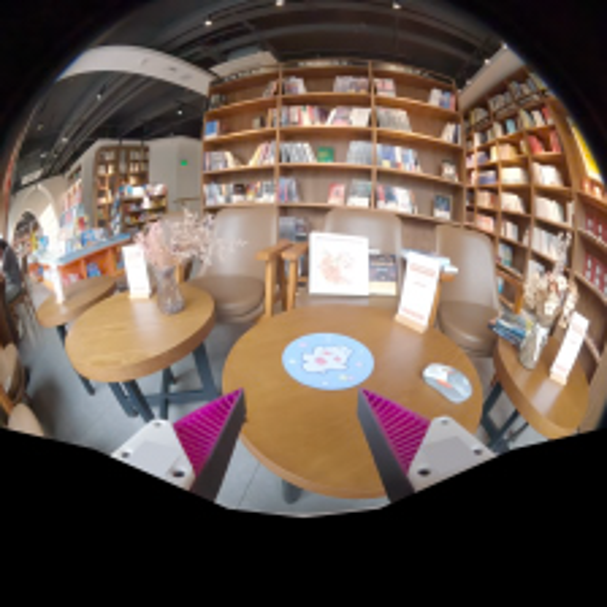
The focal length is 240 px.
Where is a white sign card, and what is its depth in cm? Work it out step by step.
Location: (337, 261)
Endpoints: (310, 264), (367, 264)
Size in pixels = 367 - 310 = 57 px
True size ≈ 27.9 cm
Depth = focal length * true size / size in pixels = 240 * 27.9 / 57 = 117.5 cm
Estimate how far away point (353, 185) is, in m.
1.842
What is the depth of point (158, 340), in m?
0.531
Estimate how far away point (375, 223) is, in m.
1.198
